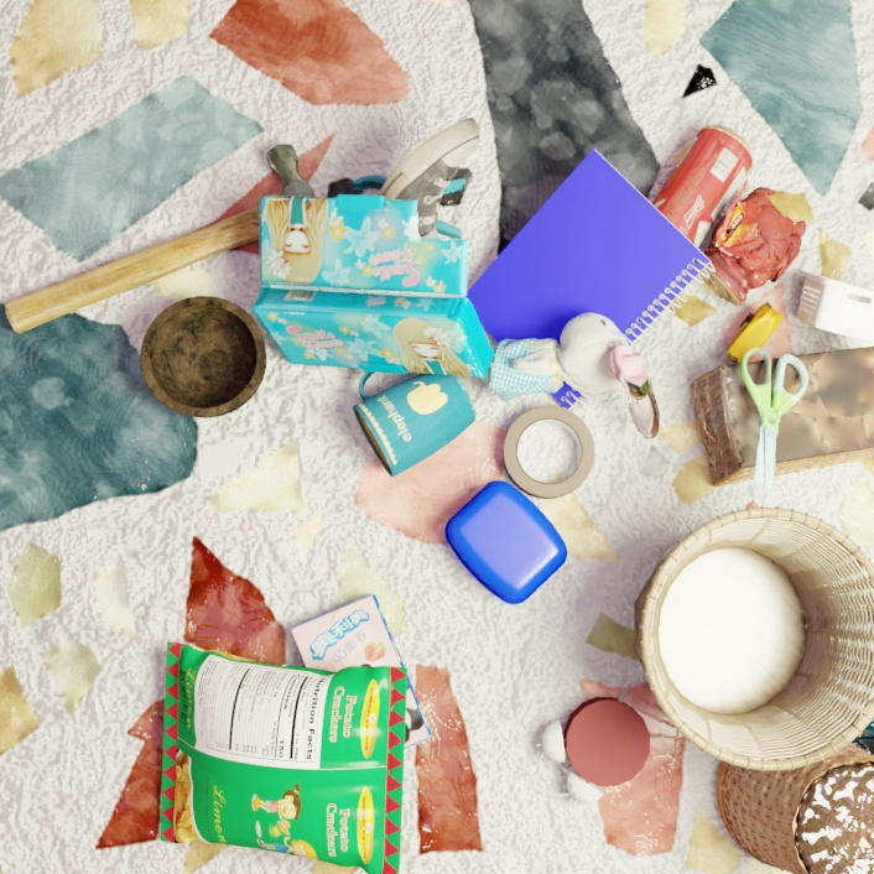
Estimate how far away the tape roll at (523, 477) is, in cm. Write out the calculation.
Edges: (548, 405), (548, 499)
Real size across the view ≈ 9.6 cm
Size in the image = 499 - 405 = 94 px
Focal length ≈ 1140 px
Depth = focal length · real size / size in the image = 1140 · 9.6 / 94 = 116.4 cm
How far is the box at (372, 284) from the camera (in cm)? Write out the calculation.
Edges: (252, 312), (476, 312)
Real size across the view ≈ 21.3 cm
Size in the image = 476 - 252 = 224 px
Depth = focal length · real size / size in the image = 1140 · 21.3 / 224 = 108.4 cm
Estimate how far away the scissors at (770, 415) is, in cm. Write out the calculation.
Edges: (753, 349), (767, 503)
Real size across the view ≈ 14.3 cm
Size in the image = √((767 - 753)² + (503 - 349)²) = 155 px
Depth = focal length · real size / size in the image = 1140 · 14.3 / 155 = 105.2 cm
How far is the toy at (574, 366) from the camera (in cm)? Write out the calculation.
Edges: (488, 370), (659, 415)
Real size across the view ≈ 17.6 cm
Size in the image = √((659 - 488)² + (415 - 370)²) = 177 px
Depth = focal length · real size / size in the image = 1140 · 17.6 / 177 = 113.4 cm
